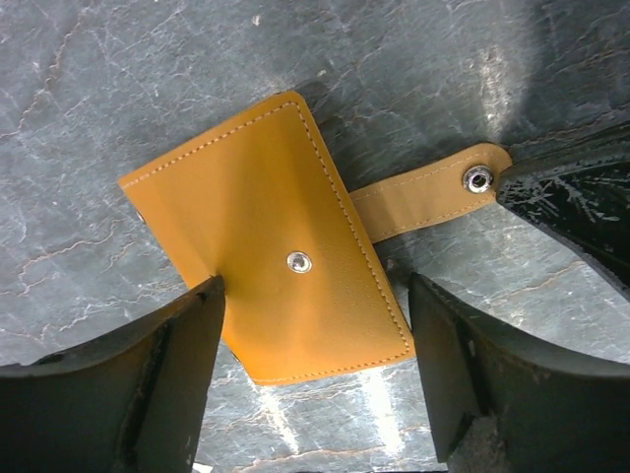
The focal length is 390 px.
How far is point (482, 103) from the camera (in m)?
0.12
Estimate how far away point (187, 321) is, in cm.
10.7
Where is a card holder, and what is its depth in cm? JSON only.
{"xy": [277, 247], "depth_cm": 13.6}
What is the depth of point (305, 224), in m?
0.13
